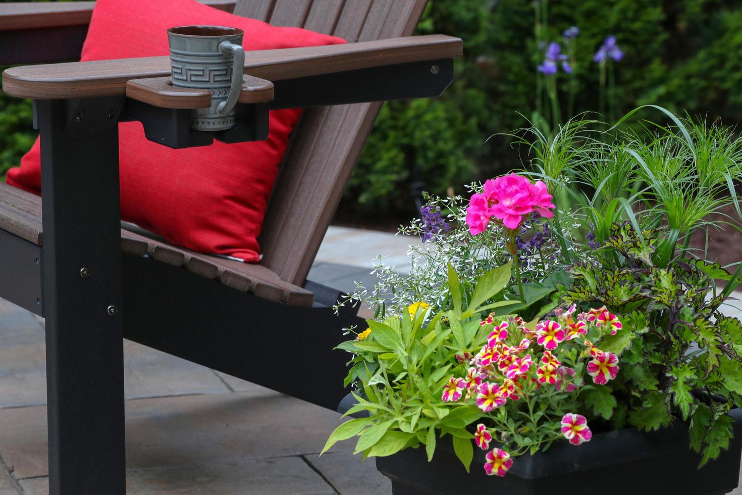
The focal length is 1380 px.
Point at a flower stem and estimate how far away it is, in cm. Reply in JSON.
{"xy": [516, 265], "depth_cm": 156.2}
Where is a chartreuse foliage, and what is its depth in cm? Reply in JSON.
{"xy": [417, 374], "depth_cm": 148.5}
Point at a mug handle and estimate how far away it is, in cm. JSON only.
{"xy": [235, 75], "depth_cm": 158.2}
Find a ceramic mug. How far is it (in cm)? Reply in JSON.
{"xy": [208, 69], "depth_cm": 159.9}
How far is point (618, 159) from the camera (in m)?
1.573
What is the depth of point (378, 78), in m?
1.876
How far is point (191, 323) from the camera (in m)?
1.838
